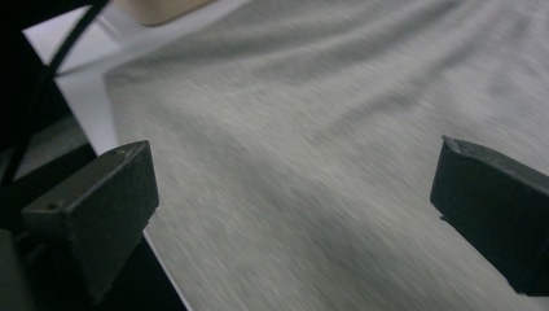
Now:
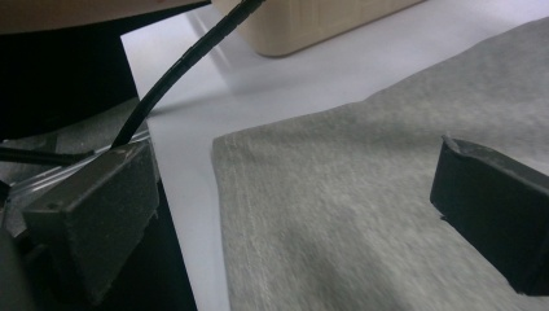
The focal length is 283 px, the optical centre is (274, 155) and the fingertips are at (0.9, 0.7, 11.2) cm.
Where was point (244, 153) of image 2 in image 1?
[126, 77]
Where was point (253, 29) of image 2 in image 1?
[132, 4]
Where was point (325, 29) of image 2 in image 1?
[189, 1]
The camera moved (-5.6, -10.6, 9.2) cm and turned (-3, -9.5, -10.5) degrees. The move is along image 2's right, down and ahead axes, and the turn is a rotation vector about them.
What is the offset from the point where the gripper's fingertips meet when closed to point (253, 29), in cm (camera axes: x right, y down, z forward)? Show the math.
In image 1: (132, 4)
Lens distortion: small
Without the rotation = (132, 4) rotated by (3, 9.5, 10.5) degrees = (213, -25)
Parallax in y = -25 - 29 = -54 px
Pixels from centre = -25 - 155 = -180 px
Depth = (focal length * move down - pixels from centre * move ahead) / parallax = (283 * (-10.6) - (-180) * 9.2) / (-54) = (-2999.8 - (-1656)) / (-54) = -1343.8 / (-54) = 24.9 cm
Right of the camera = (x - centre x) * depth / focal length = (253 - 274) * 24.9 / 283 = -1.8 cm
Down from the camera = (y - centre y) * depth / focal length = (29 - 155) * 24.9 / 283 = -11.1 cm
Offset = (right, down, depth) - fingertips = (-1.8, -11.1, 24.9) - (0.9, 0.7, 11.2) = (-2.7, -11.8, 13.7) cm
If I closed now, would that point be between the fingertips? no
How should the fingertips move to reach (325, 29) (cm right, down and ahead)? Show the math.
In image 1: (189, 1)
Lens distortion: small
Without the rotation = (189, 1) rotated by (3, 9.5, 10.5) degrees = (267, -23)
Parallax in x = 267 - 325 = -58 px
Pixels from centre = 267 - 274 = -7 px
Depth = (focal length * move right - pixels from centre * move ahead) / parallax = (283 * (-5.6) - (-7) * 9.2) / (-58) = (-1584.8 - (-64.4)) / (-58) = -1520.4 / (-58) = 26.2 cm
Right of the camera: about 4.8 cm
Down from the camera: about -11.8 cm
Offset = (right, down, depth) - fingertips = (4.8, -11.8, 26.2) - (0.9, 0.7, 11.2) = (3.9, -12.5, 15.0) cm
If I closed now, would that point be between the fingertips? no
